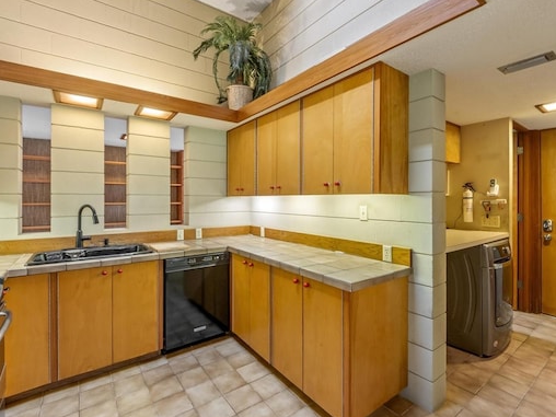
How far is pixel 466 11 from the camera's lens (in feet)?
4.32

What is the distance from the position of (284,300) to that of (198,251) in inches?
37.1

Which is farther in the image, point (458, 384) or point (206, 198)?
point (206, 198)

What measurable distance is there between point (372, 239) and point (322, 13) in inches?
74.7

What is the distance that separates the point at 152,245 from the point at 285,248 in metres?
1.27

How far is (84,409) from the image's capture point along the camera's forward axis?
6.03 ft

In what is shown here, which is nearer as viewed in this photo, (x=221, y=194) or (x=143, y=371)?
(x=143, y=371)

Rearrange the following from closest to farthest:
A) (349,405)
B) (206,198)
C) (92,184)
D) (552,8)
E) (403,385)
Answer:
(552,8), (349,405), (403,385), (92,184), (206,198)

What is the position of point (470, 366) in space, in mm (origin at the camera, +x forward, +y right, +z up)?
(2406, 1553, -1277)

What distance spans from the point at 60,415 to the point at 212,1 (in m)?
3.79

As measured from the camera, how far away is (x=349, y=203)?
94.3 inches

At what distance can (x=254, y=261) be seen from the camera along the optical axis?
95.4 inches

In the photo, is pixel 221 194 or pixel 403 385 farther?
pixel 221 194

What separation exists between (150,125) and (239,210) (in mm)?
1341

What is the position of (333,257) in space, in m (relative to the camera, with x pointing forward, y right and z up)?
(2.23, 0.42, -0.38)

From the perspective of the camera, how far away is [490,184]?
10.3 feet

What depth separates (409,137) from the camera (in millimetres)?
1945

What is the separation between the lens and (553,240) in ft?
11.0

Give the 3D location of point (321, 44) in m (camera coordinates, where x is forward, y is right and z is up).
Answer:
(2.43, 0.36, 1.39)

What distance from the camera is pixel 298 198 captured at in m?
2.90

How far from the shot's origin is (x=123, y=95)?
7.61ft

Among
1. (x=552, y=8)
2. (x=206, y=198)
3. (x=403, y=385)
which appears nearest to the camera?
(x=552, y=8)

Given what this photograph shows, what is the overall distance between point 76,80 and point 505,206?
406cm
